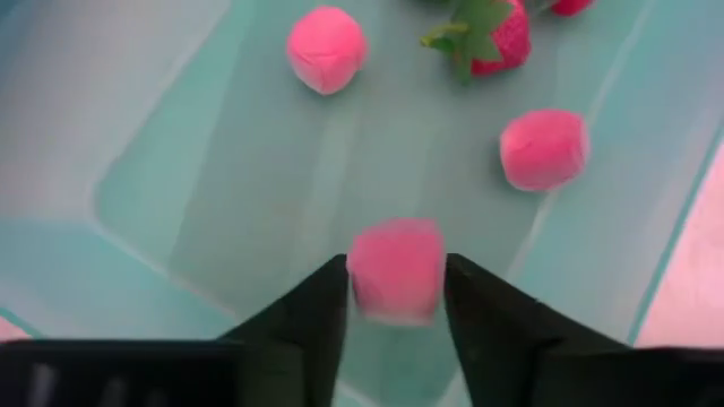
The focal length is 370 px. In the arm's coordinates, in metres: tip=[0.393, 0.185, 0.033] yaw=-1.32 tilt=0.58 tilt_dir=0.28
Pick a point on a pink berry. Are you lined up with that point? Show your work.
Pink berry: at (395, 269)
Going straight down, the gripper lands at: (399, 270)
Gap right in the image ≈ -0.002 m
Gap up in the image ≈ 0.000 m
Image right, in the arm's axes = (cos(yaw), sin(yaw)) = (cos(-1.32), sin(-1.32)) = (0.248, -0.969)
Image up, in the arm's axes = (-sin(yaw), cos(yaw)) = (0.969, 0.248)
Move = gap right · image right + gap up · image up = -0.002 · (0.248, -0.969) + 0.000 · (0.969, 0.248) = (0.000, 0.002) m
Target = tip + move = (0.393, 0.185) + (0.000, 0.002) = (0.393, 0.187) m
Length of the move = √(0.000² + 0.002²) = 0.002 m
Lined up (within 0.02 m)? 0.002 < 0.02, so yes
